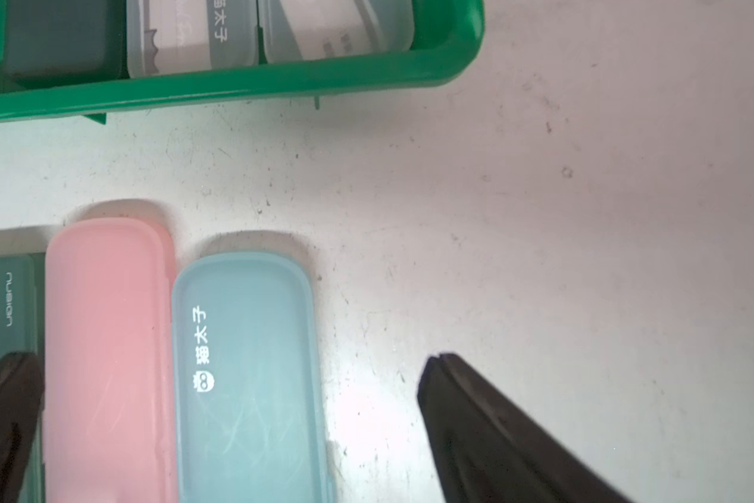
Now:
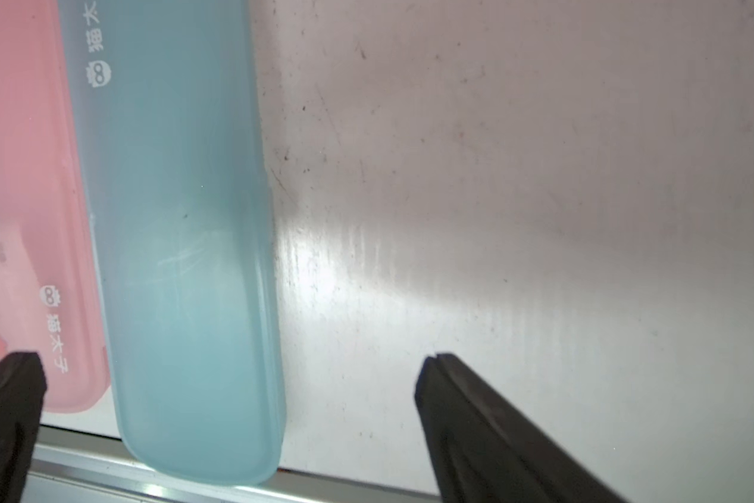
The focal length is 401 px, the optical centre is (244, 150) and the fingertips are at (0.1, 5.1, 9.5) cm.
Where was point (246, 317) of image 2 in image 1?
out of view
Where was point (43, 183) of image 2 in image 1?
[142, 463]
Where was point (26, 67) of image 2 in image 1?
[141, 366]
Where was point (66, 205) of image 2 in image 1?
[161, 485]
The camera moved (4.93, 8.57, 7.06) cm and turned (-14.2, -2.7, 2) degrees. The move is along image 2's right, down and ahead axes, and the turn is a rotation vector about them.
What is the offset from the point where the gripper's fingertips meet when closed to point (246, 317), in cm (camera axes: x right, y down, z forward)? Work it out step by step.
Match in image 1: out of view, so can't triangulate
Depth by eye ≈ 16.1 cm
Right of the camera ≈ 0.1 cm
Down from the camera ≈ 6.3 cm
Offset = (right, down, depth) - fingertips = (0.1, 6.3, 16.1) - (0.1, 5.1, 9.5) = (0.0, 1.2, 6.6) cm
If I closed now, would that point be between the fingertips? no
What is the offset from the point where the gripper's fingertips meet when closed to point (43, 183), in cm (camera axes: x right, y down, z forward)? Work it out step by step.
Match in image 1: (142, 463)
Lens distortion: small, but non-square pixels can throw off triangulation
Depth by eye ≈ 17.8 cm
Right of the camera = (x - centre x) · depth / focal length = (43 - 244) · 17.8 / 401 = -8.9 cm
Down from the camera = (y - centre y) · depth / focal length = (183 - 150) · 17.8 / 401 = 1.5 cm
Offset = (right, down, depth) - fingertips = (-8.9, 1.5, 17.8) - (0.1, 5.1, 9.5) = (-9.0, -3.6, 8.3) cm
If I closed now, would that point be between the fingertips? no
